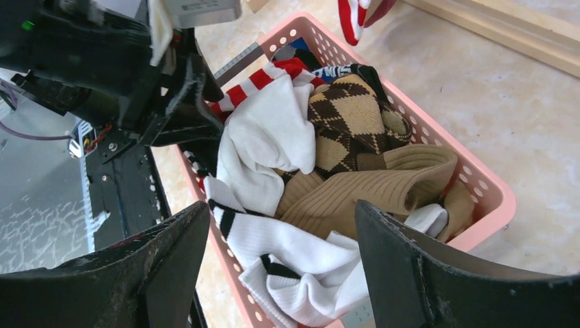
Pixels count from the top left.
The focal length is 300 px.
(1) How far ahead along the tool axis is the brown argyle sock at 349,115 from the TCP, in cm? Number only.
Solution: 11.3
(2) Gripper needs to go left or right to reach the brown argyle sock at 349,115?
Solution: right
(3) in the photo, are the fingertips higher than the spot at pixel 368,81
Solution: No
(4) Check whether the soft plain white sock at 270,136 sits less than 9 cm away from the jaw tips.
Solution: No
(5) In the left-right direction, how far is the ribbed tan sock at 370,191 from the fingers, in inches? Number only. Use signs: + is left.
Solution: -2.5
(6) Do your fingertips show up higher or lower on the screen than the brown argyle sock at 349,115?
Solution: Lower
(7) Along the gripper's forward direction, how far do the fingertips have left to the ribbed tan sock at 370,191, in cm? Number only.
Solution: 4.8
